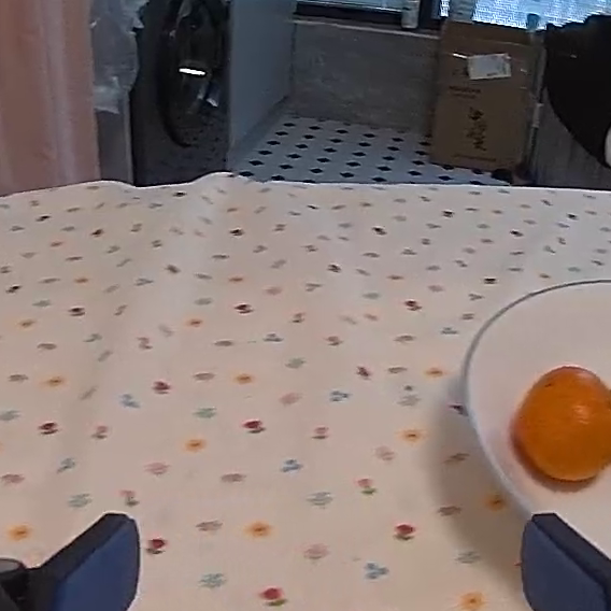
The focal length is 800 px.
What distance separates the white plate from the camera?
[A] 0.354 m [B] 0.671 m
[A]
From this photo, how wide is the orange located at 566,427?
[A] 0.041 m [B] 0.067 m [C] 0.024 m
[A]
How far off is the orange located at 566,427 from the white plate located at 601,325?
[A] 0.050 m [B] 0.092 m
[B]
